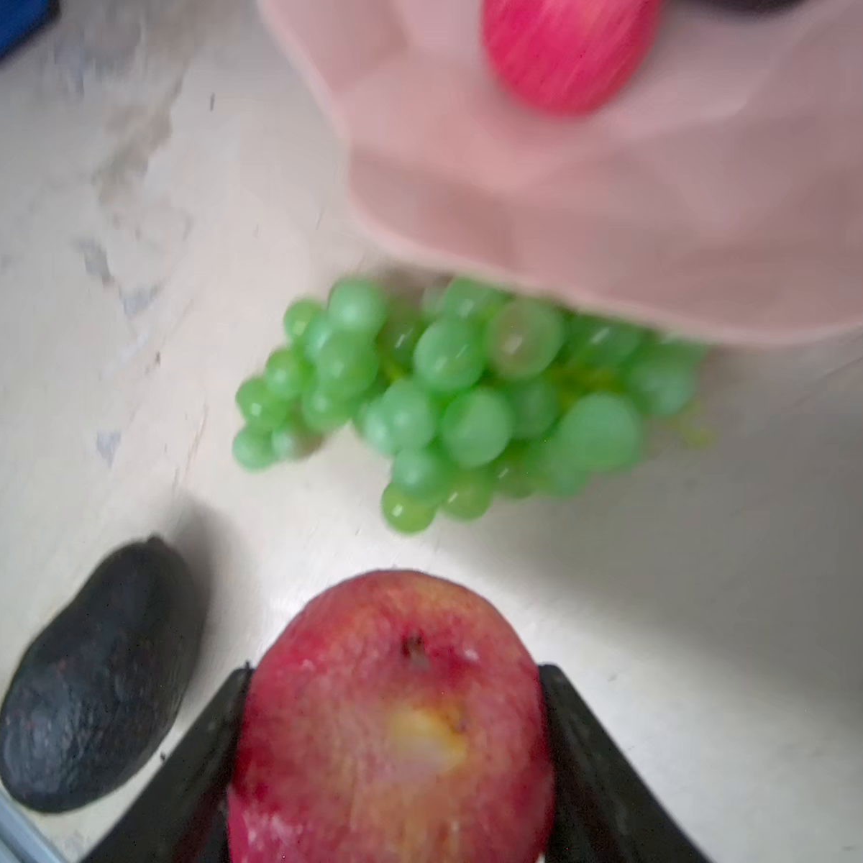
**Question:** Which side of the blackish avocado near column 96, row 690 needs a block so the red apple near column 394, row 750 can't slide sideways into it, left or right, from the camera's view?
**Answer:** Right

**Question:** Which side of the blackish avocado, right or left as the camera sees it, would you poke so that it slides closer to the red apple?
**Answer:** Left

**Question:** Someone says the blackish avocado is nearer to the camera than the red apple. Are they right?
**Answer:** No

